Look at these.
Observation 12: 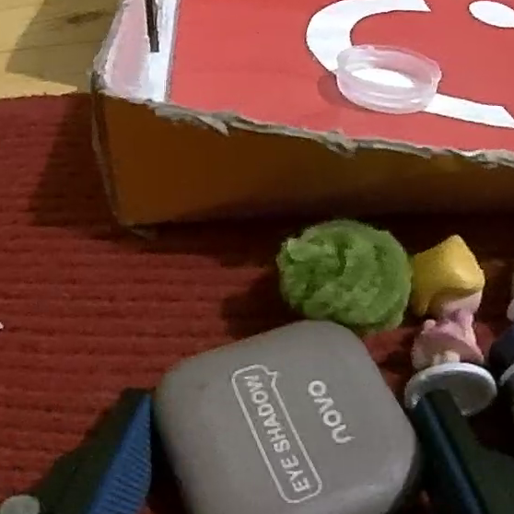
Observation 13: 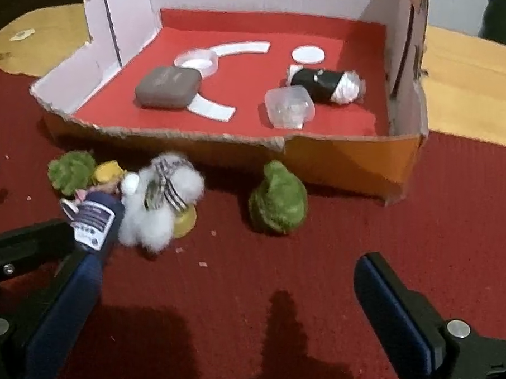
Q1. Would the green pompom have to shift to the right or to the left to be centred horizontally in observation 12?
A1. Left.

